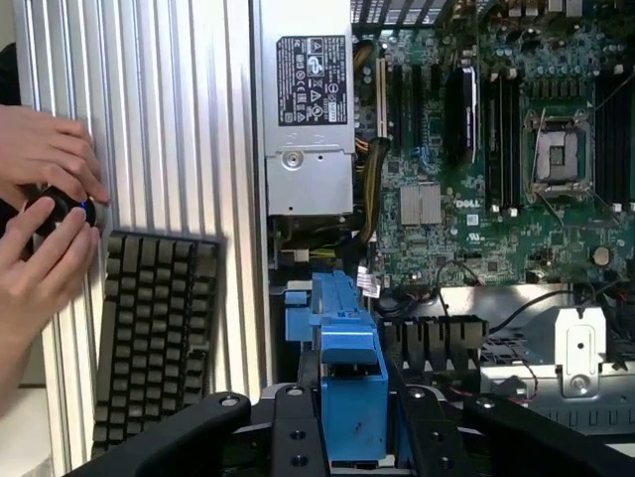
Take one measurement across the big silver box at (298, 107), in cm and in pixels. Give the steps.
Actual size ≈ 6.5 cm
Edges: (263, 108), (352, 106)
Size in pixels = √((352 - 263)² + (108 - 106)²) = 89 px
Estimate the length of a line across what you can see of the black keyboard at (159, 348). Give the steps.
Actual size ≈ 11.9 cm
Edges: (100, 344), (208, 352)
Size in pixels = √((208 - 100)² + (352 - 344)²) = 108 px
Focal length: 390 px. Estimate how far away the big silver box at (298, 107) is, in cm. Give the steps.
Distance from the camera = focal length × actual size / size in pixels = 390 × 6.5 / 89 = 28.5 cm
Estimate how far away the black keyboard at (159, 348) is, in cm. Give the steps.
Distance from the camera = focal length × actual size / size in pixels = 390 × 11.9 / 108 = 43.0 cm
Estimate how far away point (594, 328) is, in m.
0.361
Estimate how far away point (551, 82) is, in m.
0.428
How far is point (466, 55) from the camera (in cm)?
36.9
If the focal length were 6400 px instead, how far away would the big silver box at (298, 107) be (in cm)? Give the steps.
Distance from the camera = focal length × actual size / size in pixels = 6400 × 6.5 / 89 = 467.4 cm
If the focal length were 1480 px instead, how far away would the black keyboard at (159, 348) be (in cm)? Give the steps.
Distance from the camera = focal length × actual size / size in pixels = 1480 × 11.9 / 108 = 163.1 cm
